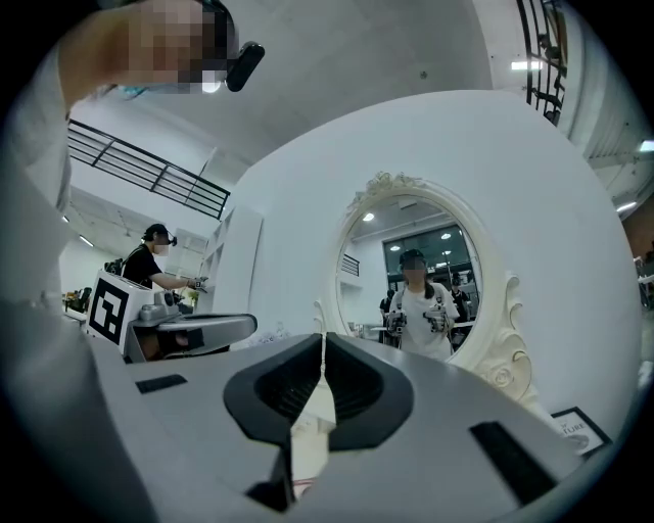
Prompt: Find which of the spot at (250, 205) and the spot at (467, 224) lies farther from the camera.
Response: The spot at (250, 205)

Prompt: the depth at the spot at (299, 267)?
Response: 0.728 meters

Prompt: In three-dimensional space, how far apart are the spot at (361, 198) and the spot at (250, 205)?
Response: 1.523 meters

